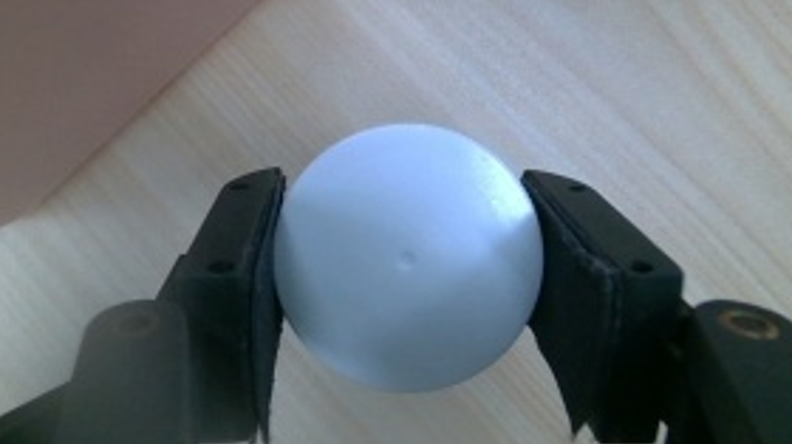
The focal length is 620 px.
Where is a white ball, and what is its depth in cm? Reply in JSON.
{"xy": [408, 258], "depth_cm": 8.0}
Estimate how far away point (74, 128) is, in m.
0.153
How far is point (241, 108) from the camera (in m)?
0.184
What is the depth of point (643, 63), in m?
0.176
